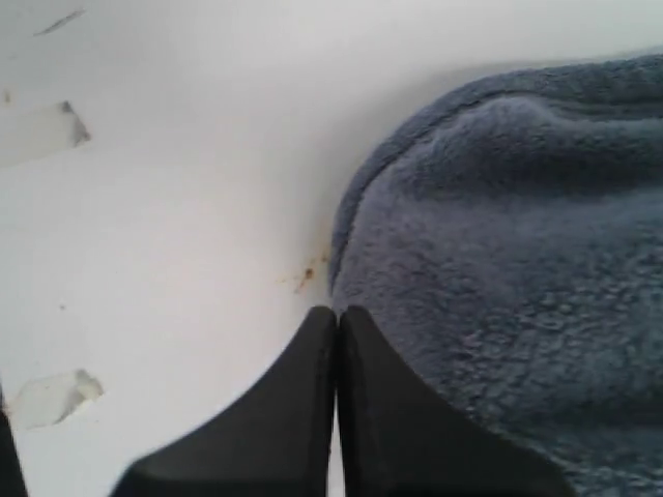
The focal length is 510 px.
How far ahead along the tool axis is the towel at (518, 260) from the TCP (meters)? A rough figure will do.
0.02 meters
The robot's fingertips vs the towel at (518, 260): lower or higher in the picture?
lower
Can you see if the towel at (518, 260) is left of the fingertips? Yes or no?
no
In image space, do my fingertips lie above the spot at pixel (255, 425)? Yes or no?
yes
